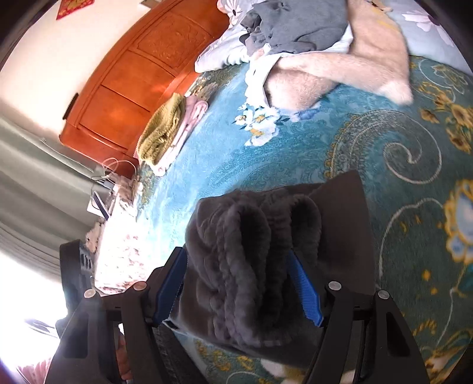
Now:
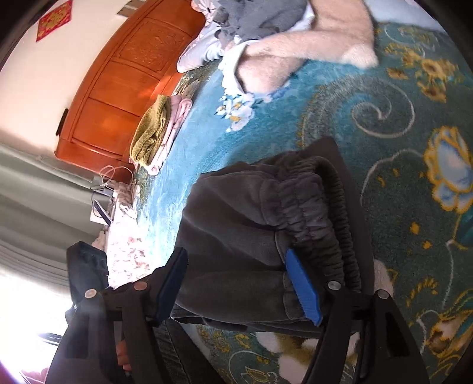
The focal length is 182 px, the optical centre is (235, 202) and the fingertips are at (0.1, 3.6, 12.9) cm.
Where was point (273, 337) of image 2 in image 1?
[279, 363]
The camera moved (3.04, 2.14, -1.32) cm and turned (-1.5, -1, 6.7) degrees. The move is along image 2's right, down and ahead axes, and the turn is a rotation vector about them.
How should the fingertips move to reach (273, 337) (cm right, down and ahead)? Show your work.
Match in image 1: (279, 363)
Lens distortion: too large to triangulate
Depth by eye ≈ 16.0 cm
Right of the camera ≈ 4.3 cm
Down from the camera ≈ 15.3 cm
From the fingertips = (right, down, depth) - fingertips = (4.3, 15.3, 16.0) - (0.1, 3.6, 12.9) = (4.2, 11.7, 3.1) cm
Between the fingers? no
